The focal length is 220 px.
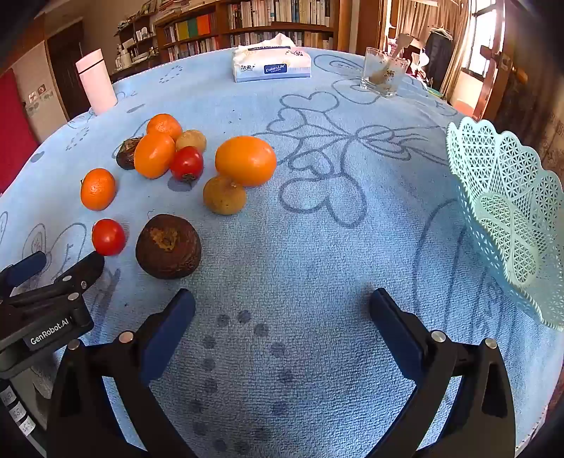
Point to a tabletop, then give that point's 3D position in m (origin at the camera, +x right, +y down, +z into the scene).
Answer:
(317, 246), at (0.022, 0.009, 0.125)

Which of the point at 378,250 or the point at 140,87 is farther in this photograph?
the point at 140,87

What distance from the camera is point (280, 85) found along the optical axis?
0.26 m

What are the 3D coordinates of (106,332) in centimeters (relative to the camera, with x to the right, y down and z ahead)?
(-10.5, 6.2, 8.9)

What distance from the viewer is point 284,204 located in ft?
0.47

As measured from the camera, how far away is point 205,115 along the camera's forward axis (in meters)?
0.22

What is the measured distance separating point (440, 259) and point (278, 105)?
0.22 meters

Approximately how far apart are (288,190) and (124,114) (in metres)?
0.33

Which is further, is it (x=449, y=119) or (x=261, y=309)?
(x=449, y=119)

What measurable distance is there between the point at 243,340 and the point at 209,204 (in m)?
0.08

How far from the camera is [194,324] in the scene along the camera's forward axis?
0.325 feet

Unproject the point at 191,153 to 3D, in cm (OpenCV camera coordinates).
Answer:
(-6.6, -5.8, 14.7)

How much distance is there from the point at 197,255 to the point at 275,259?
0.143ft

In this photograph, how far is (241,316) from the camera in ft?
0.34

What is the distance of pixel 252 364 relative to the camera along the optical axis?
0.287 ft

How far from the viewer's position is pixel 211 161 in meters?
0.17

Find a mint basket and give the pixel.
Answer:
(510, 218)

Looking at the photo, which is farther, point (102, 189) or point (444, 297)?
point (102, 189)

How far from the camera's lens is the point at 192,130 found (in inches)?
6.46

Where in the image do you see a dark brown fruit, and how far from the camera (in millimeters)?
[168, 246], 105 millimeters
